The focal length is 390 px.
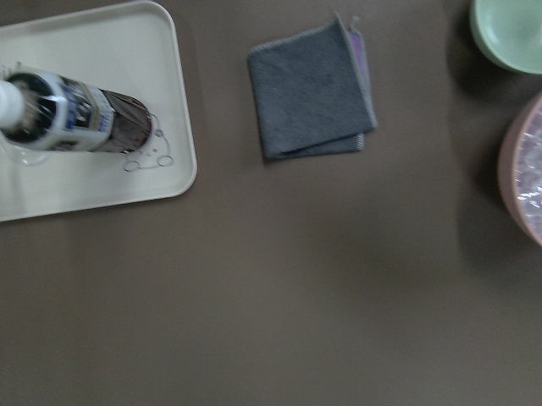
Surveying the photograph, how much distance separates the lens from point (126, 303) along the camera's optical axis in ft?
1.580

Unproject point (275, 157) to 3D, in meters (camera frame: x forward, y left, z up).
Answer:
(0.451, -0.004, 0.051)

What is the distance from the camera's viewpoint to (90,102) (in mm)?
332

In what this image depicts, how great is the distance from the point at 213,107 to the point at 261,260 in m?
0.188

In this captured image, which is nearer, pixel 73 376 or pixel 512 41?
pixel 512 41

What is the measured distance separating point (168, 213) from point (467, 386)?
414 millimetres

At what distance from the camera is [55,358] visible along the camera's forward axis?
0.491 metres

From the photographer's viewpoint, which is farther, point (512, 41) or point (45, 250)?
point (45, 250)

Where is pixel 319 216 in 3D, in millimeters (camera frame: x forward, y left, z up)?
(460, -56, -18)

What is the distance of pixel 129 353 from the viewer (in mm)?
487

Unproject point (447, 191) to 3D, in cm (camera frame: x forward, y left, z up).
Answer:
(44.7, -20.0, 1.2)

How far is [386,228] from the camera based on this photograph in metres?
0.456

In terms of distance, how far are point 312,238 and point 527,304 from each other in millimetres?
261

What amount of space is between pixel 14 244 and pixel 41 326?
10.8cm

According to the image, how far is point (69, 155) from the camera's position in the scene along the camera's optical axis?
0.472 metres

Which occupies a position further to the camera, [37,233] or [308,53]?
[37,233]

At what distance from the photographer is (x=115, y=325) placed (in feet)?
1.590

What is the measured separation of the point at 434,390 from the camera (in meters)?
0.470

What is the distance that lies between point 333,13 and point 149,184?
11.42 inches

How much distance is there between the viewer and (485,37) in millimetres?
411

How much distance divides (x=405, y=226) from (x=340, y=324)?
14.0 centimetres
